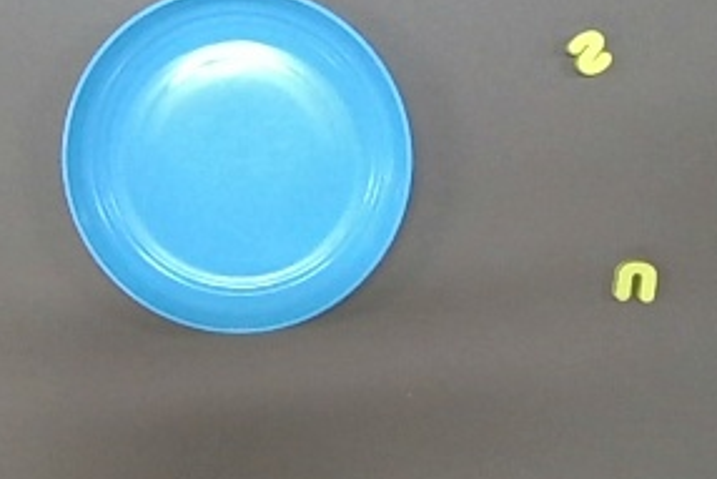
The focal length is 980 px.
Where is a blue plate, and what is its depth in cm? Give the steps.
Pixel: (239, 159)
Edges: (63, 159), (409, 159)
Apparent size = 409 - 63 = 346 px
Real size: about 19.6 cm
Depth = focal length * real size / apparent size = 980 * 19.6 / 346 = 55.5 cm
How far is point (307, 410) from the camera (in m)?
0.60
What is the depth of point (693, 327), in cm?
58.4
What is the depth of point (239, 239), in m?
0.57
